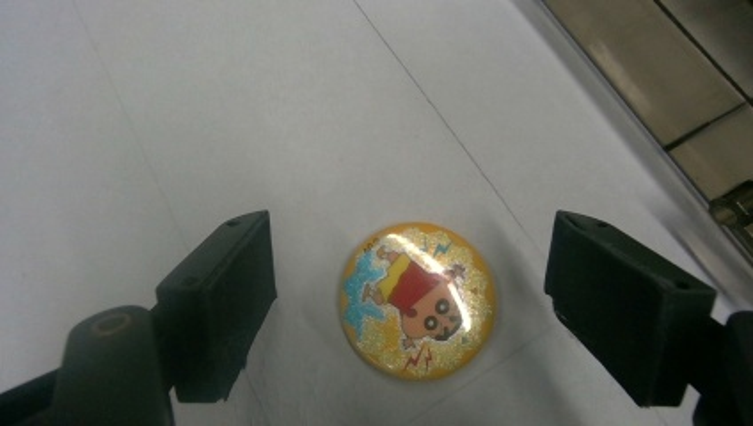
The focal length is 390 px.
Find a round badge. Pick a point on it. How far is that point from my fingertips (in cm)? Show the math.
Where the fingertips would meet: pixel (406, 235), depth: about 11.2 cm
Round badge: pixel (416, 291), depth: about 10.8 cm
Forward = object depth - fingertip depth = 10.8 - 11.2 = -0.4 cm
Right of the fingertips: about 0.3 cm
Down from the fingertips: about 1.6 cm
Straight-line distance = sqrt(forward^2 + right^2 + down^2) = sqrt((-0.4)^2 + 0.3^2 + 1.6^2) = 1.7 cm
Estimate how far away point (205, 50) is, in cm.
13.9
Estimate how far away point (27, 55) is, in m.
0.138
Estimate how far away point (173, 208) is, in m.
0.122
